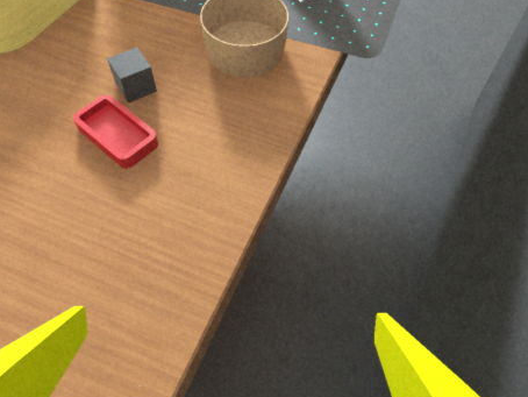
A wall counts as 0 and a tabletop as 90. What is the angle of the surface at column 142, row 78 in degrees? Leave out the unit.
0

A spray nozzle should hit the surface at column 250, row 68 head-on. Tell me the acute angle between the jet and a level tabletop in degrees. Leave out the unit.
7

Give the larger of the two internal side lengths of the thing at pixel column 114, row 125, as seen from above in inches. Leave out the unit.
2.4

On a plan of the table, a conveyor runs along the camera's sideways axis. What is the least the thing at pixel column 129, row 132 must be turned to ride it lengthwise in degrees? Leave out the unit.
43

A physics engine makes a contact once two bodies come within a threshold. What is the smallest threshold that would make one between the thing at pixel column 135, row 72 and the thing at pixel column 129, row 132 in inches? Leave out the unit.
0.4

